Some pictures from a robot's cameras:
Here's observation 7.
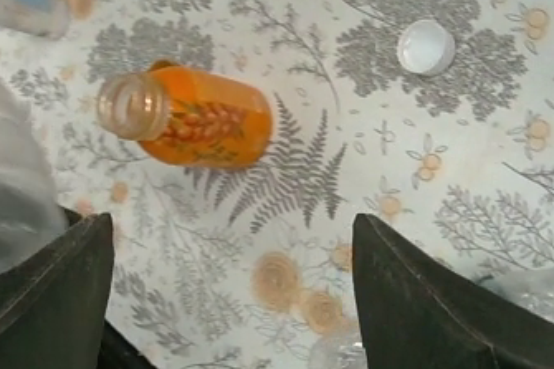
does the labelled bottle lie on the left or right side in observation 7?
left
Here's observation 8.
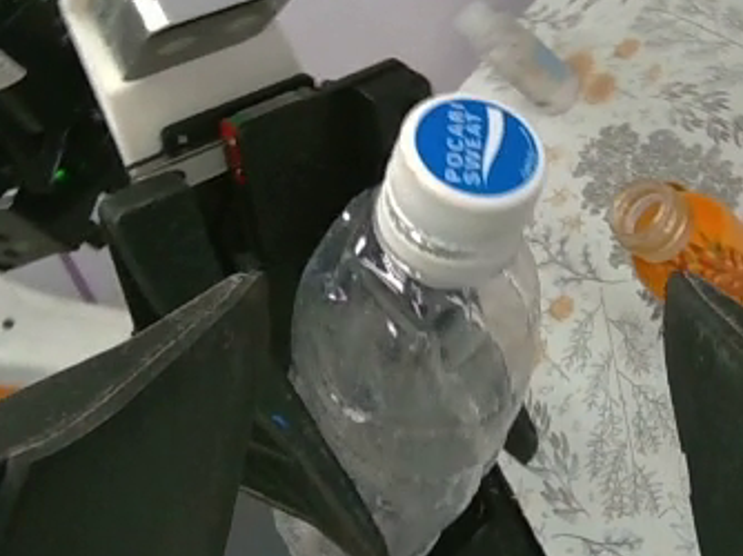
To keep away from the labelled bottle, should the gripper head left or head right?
left
